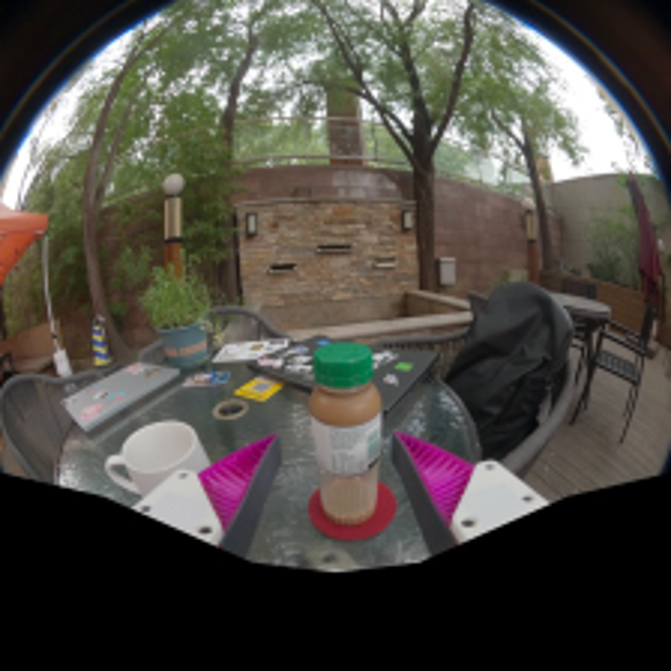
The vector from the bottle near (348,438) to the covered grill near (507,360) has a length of forty-eight centimetres.
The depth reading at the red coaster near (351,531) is nineteen centimetres.
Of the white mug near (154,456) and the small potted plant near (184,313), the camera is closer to the white mug.
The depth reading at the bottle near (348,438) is seventeen centimetres.
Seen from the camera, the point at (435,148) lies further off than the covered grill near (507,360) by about two hundred fifty-seven centimetres.
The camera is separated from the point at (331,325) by three hundred seventy-nine centimetres.
